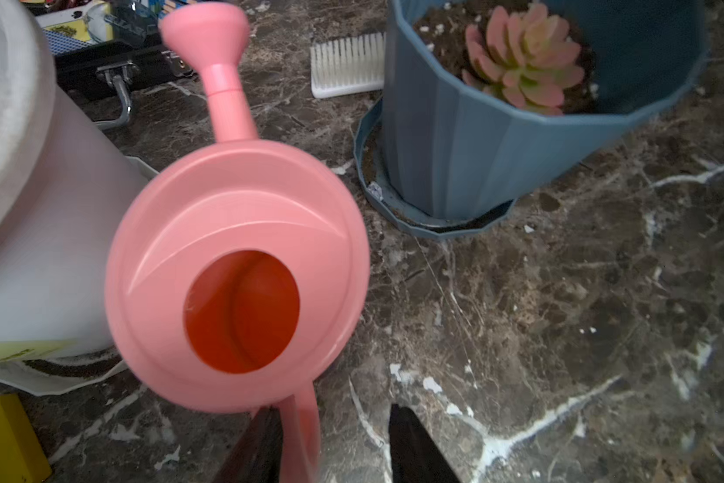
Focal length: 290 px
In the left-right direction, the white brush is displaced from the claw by 1.0 centimetres to the right.
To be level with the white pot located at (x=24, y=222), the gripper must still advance 4.5 centimetres.
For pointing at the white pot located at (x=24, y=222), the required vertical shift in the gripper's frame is up.
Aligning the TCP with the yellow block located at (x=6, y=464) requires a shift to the left.
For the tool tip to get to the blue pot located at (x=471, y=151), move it 6.2 centimetres to the right, 6.7 centimetres up and 7.7 centimetres forward.
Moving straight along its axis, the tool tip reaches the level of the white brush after 23.2 centimetres.
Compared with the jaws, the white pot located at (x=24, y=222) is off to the left.
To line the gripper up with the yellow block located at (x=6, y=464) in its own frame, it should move 19.9 centimetres to the left and 9.9 centimetres down.
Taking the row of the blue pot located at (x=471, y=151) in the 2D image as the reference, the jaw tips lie below it.
